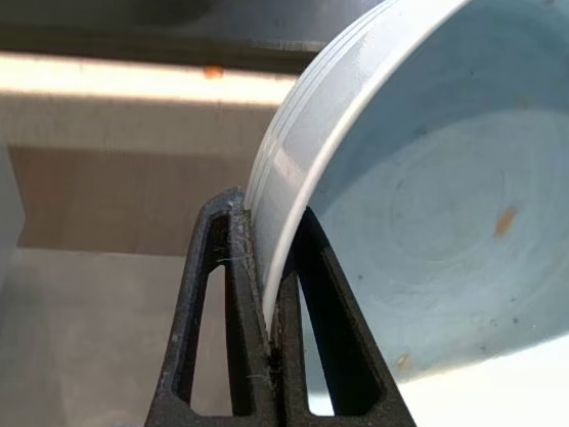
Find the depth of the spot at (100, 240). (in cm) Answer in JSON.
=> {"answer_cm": 134.2}
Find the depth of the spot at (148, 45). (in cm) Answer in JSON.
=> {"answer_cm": 35.8}
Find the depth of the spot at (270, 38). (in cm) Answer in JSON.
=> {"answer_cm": 38.4}
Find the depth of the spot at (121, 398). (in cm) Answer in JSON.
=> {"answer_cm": 110.1}
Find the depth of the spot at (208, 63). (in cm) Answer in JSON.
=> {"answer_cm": 36.5}
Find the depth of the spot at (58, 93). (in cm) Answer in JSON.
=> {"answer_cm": 34.1}
